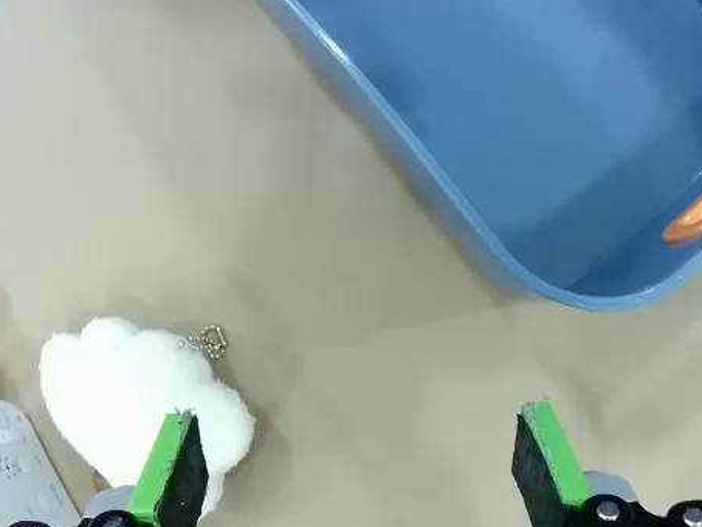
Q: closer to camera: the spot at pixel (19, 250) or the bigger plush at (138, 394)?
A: bigger plush at (138, 394)
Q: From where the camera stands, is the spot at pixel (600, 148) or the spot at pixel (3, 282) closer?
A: spot at pixel (600, 148)
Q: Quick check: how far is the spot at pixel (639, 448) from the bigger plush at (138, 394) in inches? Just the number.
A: 8.6
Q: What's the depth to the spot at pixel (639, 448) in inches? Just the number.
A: 8.7
